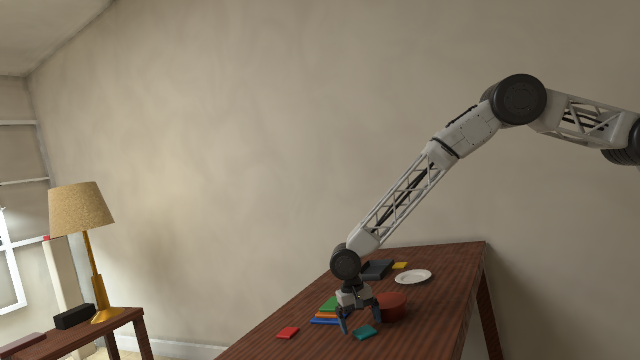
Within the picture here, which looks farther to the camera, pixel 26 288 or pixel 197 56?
pixel 26 288

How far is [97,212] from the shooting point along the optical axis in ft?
7.22

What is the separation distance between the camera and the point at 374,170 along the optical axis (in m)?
1.82

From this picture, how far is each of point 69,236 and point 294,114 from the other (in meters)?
3.18

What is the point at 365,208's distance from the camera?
188.1cm

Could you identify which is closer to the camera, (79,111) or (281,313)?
(281,313)

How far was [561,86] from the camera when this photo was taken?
1.37 meters

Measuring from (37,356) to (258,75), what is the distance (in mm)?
1966

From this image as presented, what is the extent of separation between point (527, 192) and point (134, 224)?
9.781 ft

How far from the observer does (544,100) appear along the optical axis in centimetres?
85.2

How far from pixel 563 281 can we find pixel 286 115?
5.242 ft

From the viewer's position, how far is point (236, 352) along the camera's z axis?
3.547 feet

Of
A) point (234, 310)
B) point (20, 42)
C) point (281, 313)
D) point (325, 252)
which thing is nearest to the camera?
point (281, 313)

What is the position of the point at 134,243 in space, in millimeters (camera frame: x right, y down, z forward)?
(-1658, 568, 3066)

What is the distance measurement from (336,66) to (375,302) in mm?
1283

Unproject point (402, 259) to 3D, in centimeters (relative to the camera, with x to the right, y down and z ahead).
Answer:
(38.6, 37.2, 160.5)

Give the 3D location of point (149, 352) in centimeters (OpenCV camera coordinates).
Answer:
(-113.6, 114.9, 228.5)

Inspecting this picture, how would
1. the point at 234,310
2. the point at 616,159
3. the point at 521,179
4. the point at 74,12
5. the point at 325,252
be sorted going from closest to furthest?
the point at 616,159
the point at 521,179
the point at 325,252
the point at 234,310
the point at 74,12

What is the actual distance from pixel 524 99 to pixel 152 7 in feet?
8.54

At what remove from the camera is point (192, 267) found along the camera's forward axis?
8.882ft

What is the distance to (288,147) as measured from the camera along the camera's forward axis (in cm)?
207.7

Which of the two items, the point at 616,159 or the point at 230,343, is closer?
the point at 616,159

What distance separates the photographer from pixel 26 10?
8.415 feet
